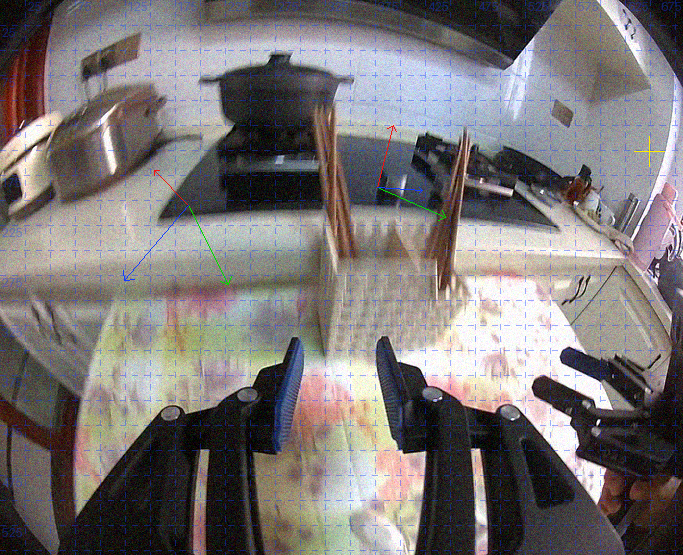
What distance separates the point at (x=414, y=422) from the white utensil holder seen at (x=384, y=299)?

~0.153 meters

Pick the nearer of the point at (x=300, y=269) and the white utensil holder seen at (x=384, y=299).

The white utensil holder seen at (x=384, y=299), it seems.

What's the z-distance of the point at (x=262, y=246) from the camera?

0.276 meters, roughly.

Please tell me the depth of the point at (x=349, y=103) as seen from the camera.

Roughly 0.671 meters from the viewpoint.

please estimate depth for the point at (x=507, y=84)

The point at (x=507, y=84) sits about 0.625 meters away.

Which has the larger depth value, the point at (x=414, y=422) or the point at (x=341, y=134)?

The point at (x=341, y=134) is more distant.

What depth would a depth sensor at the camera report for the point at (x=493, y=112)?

Approximately 0.713 meters.

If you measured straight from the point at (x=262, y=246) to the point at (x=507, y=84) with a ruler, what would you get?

Around 1.059 meters.

